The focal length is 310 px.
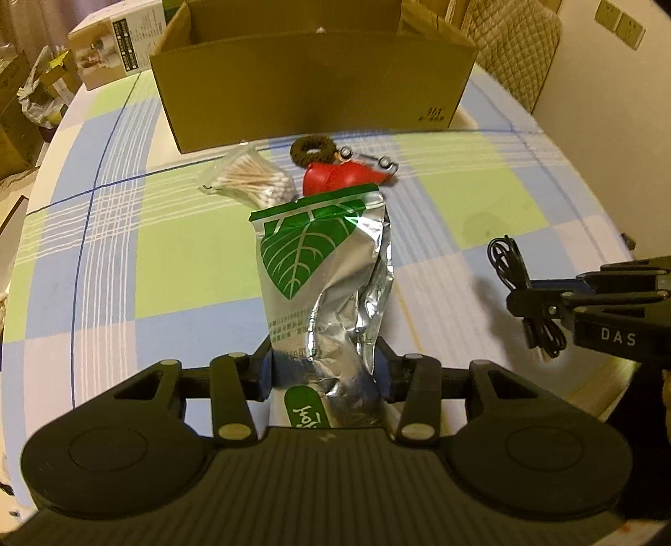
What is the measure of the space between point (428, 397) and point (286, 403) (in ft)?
0.208

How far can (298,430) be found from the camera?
61 millimetres

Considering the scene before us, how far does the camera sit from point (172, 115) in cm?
25.6

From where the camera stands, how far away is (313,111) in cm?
29.8

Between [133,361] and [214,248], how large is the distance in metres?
0.118

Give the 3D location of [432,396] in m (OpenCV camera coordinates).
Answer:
(0.028, 0.034, 0.074)

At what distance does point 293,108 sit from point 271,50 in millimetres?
74

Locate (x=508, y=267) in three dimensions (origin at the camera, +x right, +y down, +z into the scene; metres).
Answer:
(0.124, 0.001, 0.188)

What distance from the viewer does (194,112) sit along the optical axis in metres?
0.262

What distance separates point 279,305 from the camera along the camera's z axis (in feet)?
0.429

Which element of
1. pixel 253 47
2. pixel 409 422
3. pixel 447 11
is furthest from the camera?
pixel 447 11

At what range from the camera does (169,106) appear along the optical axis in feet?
0.807

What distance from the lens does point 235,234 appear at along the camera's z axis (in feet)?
0.861

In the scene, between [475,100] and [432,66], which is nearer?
[432,66]

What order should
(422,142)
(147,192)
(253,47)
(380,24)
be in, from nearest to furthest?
(253,47) < (147,192) < (422,142) < (380,24)

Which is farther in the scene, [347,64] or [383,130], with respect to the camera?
[383,130]

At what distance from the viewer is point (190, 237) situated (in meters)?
0.258

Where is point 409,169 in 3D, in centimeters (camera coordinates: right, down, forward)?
(8.8, -10.3, 31.6)

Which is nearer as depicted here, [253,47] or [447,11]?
[253,47]

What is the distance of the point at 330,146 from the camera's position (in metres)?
0.307

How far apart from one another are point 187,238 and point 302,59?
0.192m

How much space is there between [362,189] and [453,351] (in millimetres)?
151

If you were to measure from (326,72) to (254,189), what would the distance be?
5.19 inches
